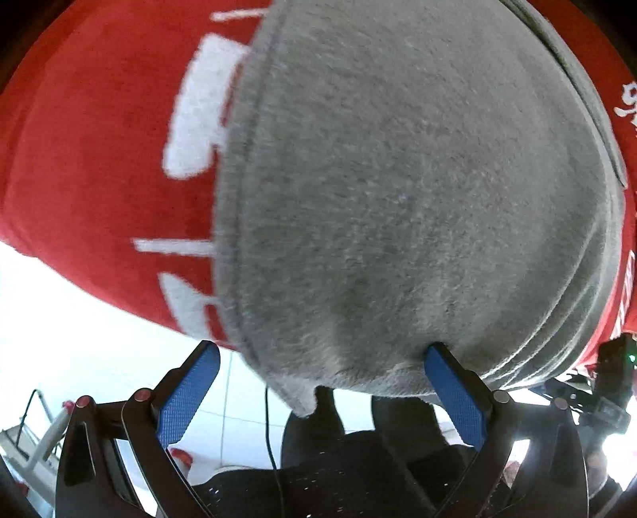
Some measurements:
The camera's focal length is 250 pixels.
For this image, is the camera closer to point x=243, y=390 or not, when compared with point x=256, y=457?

Yes

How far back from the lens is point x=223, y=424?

89.8 cm

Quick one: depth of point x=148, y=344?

76.2 cm

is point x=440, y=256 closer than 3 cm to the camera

No

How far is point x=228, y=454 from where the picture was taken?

95.9 cm

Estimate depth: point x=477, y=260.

7.9 cm

